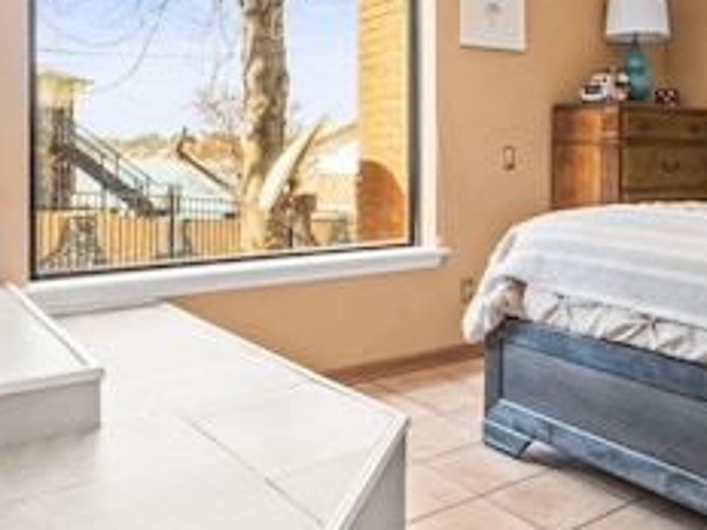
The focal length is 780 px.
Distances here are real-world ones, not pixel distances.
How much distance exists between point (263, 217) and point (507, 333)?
1.56 metres

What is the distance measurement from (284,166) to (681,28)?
252 centimetres

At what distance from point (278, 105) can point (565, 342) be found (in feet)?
6.46

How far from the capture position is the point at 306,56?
3782 millimetres

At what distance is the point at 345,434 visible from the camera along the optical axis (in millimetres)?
1703

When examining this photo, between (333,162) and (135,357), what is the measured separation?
5.89 feet

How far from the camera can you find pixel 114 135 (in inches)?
131

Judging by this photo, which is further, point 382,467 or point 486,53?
point 486,53

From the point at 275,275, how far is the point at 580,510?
162cm

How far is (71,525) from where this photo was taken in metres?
1.38

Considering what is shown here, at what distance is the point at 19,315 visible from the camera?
95.1 inches

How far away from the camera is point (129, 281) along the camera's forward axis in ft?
10.3

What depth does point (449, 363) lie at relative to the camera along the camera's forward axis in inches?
155

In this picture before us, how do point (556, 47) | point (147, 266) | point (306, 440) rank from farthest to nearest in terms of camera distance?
point (556, 47), point (147, 266), point (306, 440)

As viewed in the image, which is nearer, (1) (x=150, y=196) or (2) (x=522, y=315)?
(2) (x=522, y=315)

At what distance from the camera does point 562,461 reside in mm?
2690

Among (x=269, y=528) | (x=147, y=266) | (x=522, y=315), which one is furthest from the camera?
(x=147, y=266)

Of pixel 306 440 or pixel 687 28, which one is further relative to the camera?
pixel 687 28

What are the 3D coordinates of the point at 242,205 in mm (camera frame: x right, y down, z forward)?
(-468, -298, 3761)

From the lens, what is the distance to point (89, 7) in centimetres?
321

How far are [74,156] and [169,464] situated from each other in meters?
1.96

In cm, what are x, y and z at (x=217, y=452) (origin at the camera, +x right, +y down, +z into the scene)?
(-24, 35, 166)

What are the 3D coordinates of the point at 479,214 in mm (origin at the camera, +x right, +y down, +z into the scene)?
(673, -270, 3952)
